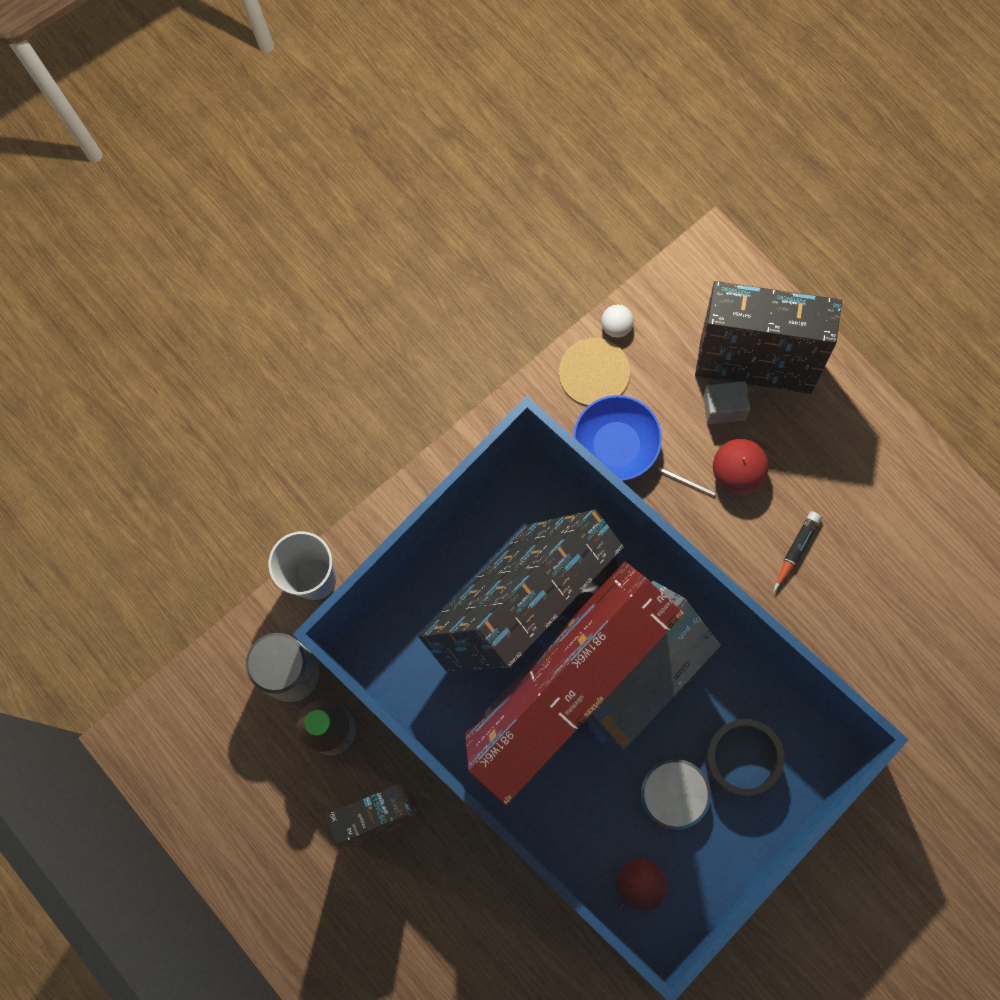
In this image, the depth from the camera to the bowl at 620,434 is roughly 2.1 metres.
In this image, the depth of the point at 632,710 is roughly 1.8 metres.
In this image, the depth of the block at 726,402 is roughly 2.0 metres.
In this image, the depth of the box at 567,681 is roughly 1.7 metres.
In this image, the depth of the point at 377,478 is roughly 2.7 metres.
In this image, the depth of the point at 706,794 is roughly 1.9 metres.
